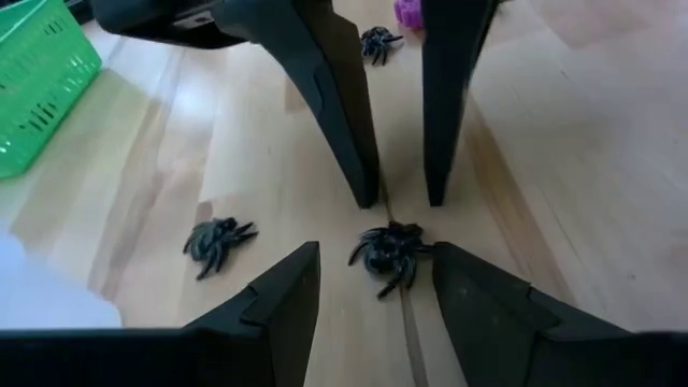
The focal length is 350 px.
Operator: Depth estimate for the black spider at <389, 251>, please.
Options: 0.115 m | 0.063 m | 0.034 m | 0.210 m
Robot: 0.115 m
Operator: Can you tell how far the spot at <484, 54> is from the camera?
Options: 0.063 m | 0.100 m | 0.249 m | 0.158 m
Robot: 0.158 m
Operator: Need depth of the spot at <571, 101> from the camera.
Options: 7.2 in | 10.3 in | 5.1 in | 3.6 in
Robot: 5.1 in
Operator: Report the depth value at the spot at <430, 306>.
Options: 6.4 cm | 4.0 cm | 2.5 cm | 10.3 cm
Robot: 10.3 cm
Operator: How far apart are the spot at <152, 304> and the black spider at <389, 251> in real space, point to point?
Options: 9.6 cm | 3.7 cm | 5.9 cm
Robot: 9.6 cm
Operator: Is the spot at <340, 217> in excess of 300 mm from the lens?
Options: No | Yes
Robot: No
